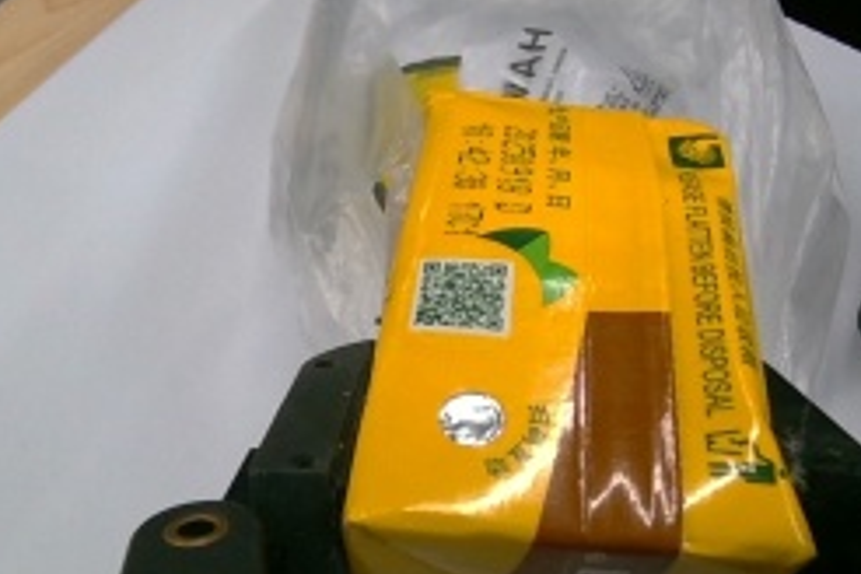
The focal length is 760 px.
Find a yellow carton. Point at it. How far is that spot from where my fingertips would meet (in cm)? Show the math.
Where the fingertips would meet: pixel (519, 405), depth ~ 11.2 cm
Yellow carton: pixel (579, 530), depth ~ 7.0 cm
Ahead = object depth - fingertip depth = 7.0 - 11.2 = -4.2 cm
Right of the fingertips ~ 0.2 cm
Down from the fingertips ~ 1.1 cm
Distance = sqrt(ahead**2 + right**2 + down**2) = sqrt((-4.2)**2 + 0.2**2 + 1.1**2) = 4.3 cm
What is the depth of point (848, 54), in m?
0.45
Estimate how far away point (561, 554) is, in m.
0.07
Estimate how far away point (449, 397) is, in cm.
7.6
